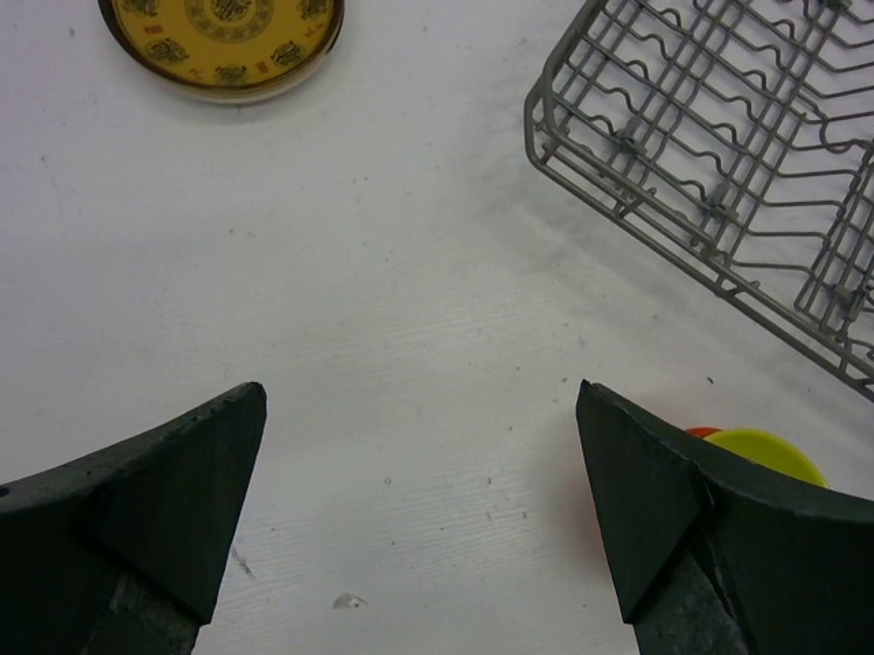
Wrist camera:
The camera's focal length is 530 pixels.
**Question:** Compared with the patterned plate at (228,51), which side is the dish rack at (708,123) on in the image, left or right?
**Answer:** right

**Question:** which way does the patterned plate at (228,51) need to move to get to the yellow-green bowl at (759,446)? left or right?
**Answer:** right

**Question:** Is it true that advancing the gripper 70 cm would make its fingertips overshoot the patterned plate at (228,51)?
**Answer:** yes

**Question:** To be placed on the patterned plate at (228,51), does the yellow-green bowl at (759,446) have to go down or up in the frame?
**Answer:** up

**Question:** Does moving the gripper forward 10 cm result in the fingertips stopping short of the yellow-green bowl at (759,446)?
**Answer:** no

**Question:** Hey, if I nudge the gripper 10 cm forward, are the fingertips going to end up short of the dish rack at (708,123)?
**Answer:** yes

